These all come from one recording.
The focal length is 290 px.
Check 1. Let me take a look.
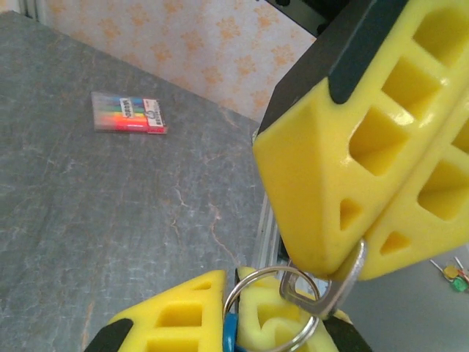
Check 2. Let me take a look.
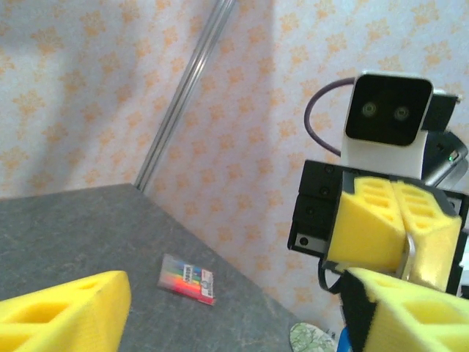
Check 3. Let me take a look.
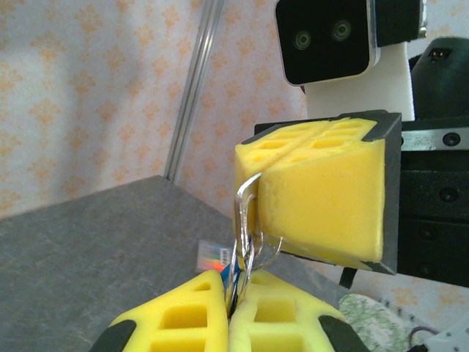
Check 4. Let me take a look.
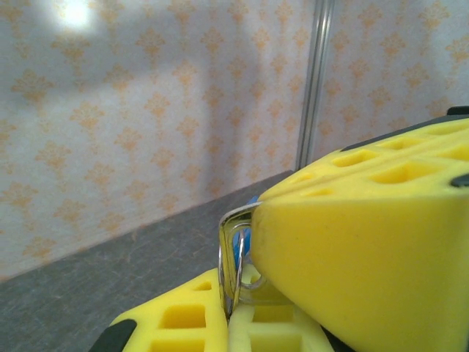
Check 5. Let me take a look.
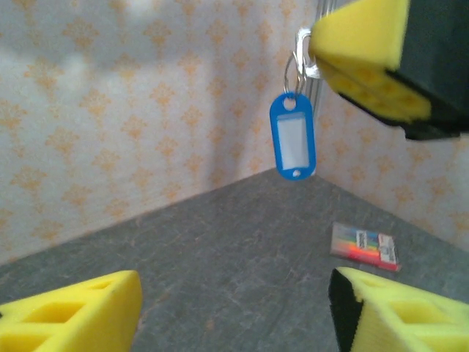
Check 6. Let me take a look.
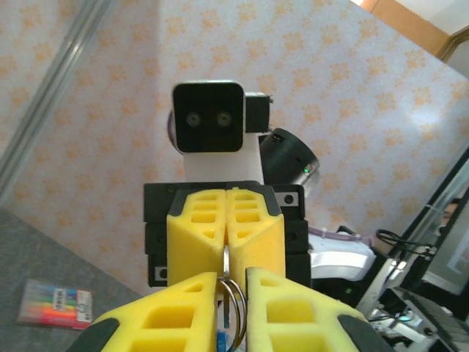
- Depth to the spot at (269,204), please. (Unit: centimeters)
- The distance from the camera to the spot at (269,204) comes out to 13.3 centimeters.
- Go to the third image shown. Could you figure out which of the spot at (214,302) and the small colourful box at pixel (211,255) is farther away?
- Depth comparison of the spot at (214,302) and the small colourful box at pixel (211,255): the farther is the small colourful box at pixel (211,255).
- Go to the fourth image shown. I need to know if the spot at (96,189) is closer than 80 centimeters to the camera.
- yes
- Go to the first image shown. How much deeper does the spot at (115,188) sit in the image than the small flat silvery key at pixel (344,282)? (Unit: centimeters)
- Compared with the small flat silvery key at pixel (344,282), the spot at (115,188) is farther from the lens by 40.8 centimeters.
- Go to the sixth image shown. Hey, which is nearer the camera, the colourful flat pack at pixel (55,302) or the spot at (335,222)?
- Between the colourful flat pack at pixel (55,302) and the spot at (335,222), the lens is nearest to the colourful flat pack at pixel (55,302).
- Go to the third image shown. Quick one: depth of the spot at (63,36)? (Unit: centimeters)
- Seen from the camera, the spot at (63,36) lies at a depth of 53.9 centimeters.
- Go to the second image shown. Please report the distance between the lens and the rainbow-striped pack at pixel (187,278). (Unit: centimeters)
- From the look of it, the rainbow-striped pack at pixel (187,278) is 65.3 centimeters from the camera.
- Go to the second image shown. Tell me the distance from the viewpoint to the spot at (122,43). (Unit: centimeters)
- The distance from the camera to the spot at (122,43) comes out to 65.3 centimeters.
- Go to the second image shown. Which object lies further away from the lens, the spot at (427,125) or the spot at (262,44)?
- Between the spot at (427,125) and the spot at (262,44), the greater distance from the camera belongs to the spot at (262,44).
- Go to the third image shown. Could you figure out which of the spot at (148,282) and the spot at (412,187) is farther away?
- Ranking the spot at (148,282) and the spot at (412,187) by depth, the farther comes out as the spot at (148,282).
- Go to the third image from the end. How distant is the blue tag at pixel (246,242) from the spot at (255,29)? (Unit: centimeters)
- The blue tag at pixel (246,242) lies at a distance from the spot at (255,29) of about 73.2 centimeters.
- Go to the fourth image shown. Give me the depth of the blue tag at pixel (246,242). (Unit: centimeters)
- The distance from the camera to the blue tag at pixel (246,242) comes out to 6.4 centimeters.
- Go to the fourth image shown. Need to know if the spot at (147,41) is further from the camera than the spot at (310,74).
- no
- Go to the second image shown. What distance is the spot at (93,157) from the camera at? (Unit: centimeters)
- Relative to the camera, the spot at (93,157) sits at a depth of 77.1 centimeters.
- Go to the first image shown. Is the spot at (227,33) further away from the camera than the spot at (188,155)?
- yes
